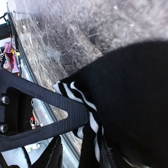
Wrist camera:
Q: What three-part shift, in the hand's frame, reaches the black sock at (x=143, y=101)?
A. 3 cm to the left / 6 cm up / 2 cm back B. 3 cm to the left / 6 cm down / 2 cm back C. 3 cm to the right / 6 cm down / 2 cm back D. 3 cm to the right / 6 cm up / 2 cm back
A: D. 3 cm to the right / 6 cm up / 2 cm back
